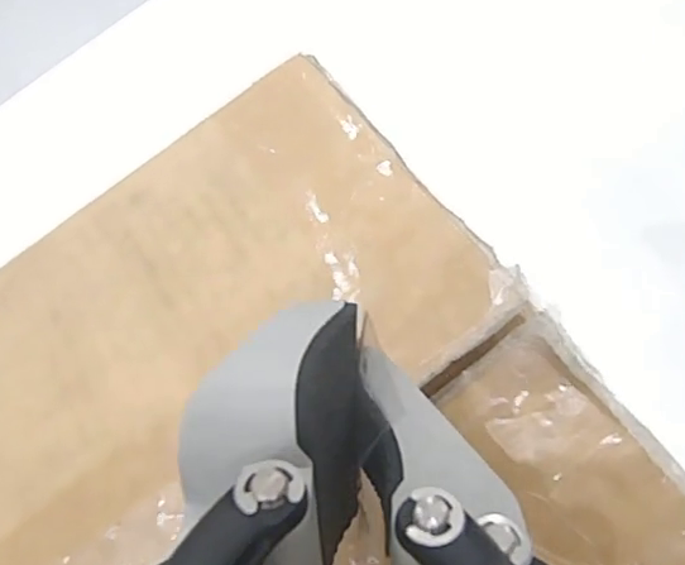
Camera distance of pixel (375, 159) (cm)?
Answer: 17.7 centimetres
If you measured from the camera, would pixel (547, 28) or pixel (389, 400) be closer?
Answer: pixel (389, 400)
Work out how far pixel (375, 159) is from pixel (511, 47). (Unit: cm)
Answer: 27.1 centimetres
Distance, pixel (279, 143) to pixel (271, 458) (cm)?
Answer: 11.5 centimetres
